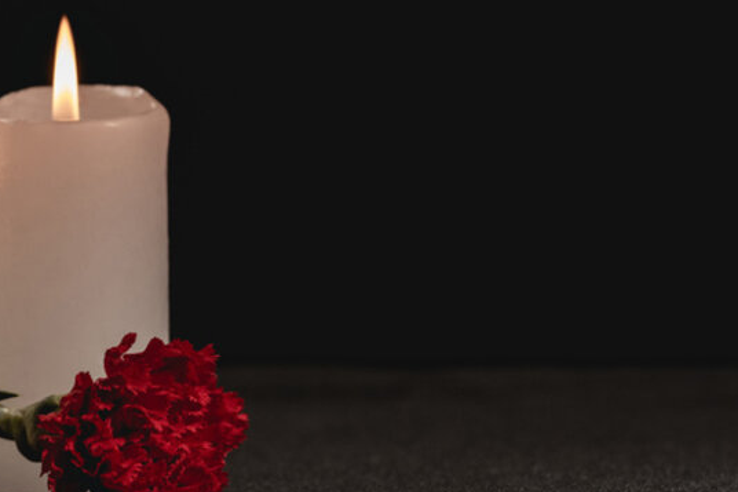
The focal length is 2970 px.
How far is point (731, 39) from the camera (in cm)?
134.7
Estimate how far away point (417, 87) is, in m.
1.350
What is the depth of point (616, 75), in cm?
135.0
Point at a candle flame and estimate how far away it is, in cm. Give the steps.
Pixel: (65, 77)
Opposite edges: (65, 17), (65, 120)
Apparent span = 120 - 17 = 103 px
Actual span ≈ 3.7 cm
Depth = focal length * actual span / apparent span = 2970 * 3.7 / 103 = 106.7 cm
